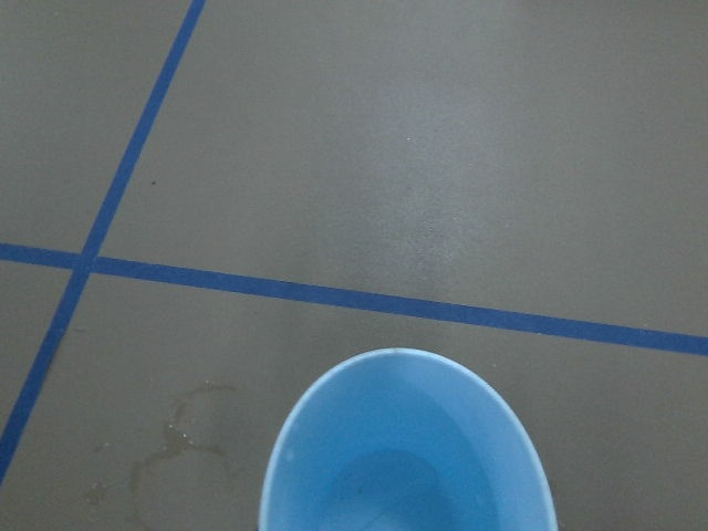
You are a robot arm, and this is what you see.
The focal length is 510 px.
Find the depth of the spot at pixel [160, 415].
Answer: 25.1 centimeters
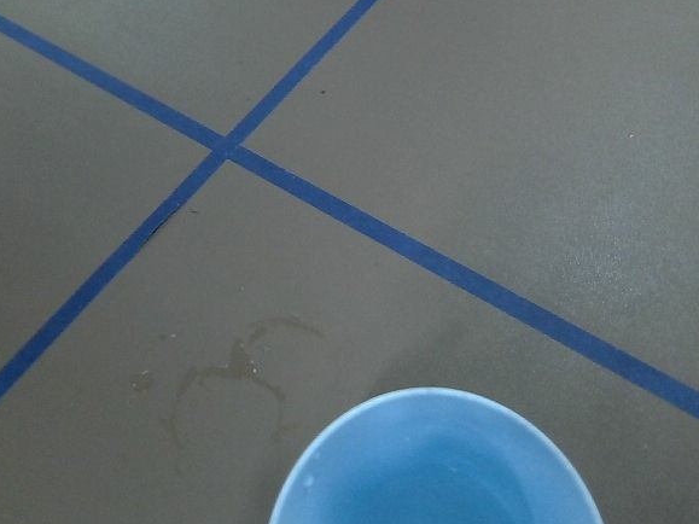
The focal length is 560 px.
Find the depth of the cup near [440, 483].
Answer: 20.0 centimeters
